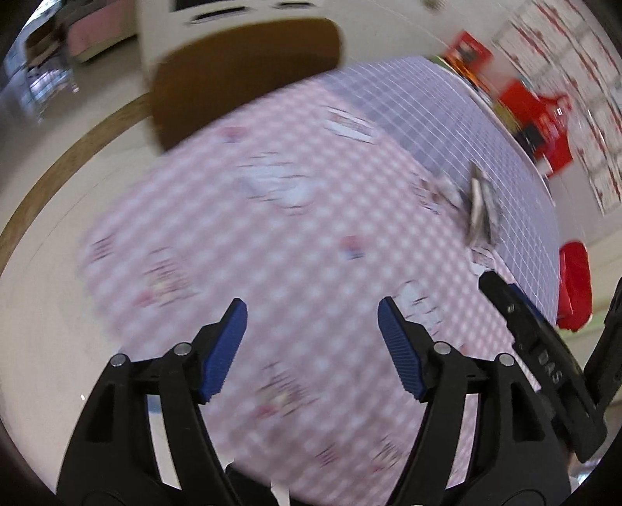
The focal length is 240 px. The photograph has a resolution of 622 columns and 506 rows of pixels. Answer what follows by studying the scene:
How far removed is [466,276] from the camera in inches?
11.80

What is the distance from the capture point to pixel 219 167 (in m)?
0.238

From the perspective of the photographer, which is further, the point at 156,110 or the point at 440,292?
the point at 440,292

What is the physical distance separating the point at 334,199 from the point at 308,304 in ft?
0.398

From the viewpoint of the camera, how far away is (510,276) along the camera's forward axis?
0.345 m

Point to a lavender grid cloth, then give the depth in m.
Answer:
[446, 116], 0.468 m

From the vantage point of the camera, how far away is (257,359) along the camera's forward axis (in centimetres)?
19.0

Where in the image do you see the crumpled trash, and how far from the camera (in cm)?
(481, 210), 29.2 cm

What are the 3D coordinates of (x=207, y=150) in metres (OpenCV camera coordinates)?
(-0.121, -0.102, 0.240)

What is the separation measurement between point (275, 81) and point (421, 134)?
0.923 ft

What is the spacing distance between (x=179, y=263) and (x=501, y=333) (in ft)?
1.549

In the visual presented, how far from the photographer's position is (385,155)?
32.8 cm

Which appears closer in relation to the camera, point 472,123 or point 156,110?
point 156,110

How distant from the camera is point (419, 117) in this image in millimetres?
411

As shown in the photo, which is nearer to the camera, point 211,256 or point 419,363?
point 419,363

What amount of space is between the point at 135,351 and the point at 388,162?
1.261 feet

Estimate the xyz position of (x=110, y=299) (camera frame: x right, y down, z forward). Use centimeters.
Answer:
(-19.0, 5.5, 16.0)

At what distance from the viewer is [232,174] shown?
0.241 metres

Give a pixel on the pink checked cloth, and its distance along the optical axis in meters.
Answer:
(240,248), 0.219 meters

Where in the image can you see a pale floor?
(35,312)

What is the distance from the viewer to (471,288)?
29.6 centimetres
